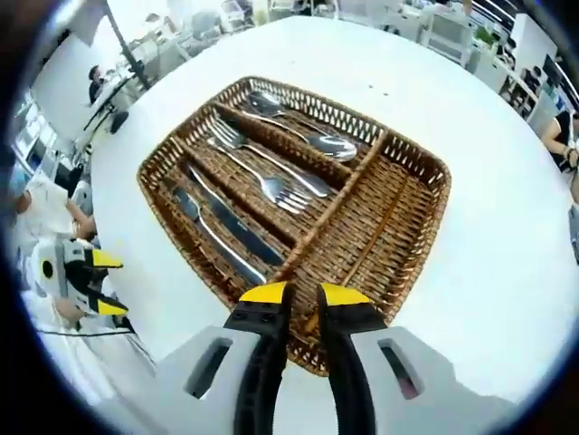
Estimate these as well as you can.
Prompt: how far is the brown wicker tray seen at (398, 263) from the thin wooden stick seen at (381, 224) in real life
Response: 0.046 meters

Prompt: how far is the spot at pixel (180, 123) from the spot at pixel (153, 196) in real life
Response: 0.116 meters

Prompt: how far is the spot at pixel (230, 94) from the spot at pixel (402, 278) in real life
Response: 0.346 meters

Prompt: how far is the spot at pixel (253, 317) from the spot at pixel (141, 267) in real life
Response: 0.247 meters

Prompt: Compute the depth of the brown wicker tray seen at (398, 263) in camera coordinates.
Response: 0.173 meters

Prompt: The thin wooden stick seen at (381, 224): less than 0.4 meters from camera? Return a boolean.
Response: true

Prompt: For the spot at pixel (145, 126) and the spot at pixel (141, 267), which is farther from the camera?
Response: the spot at pixel (145, 126)

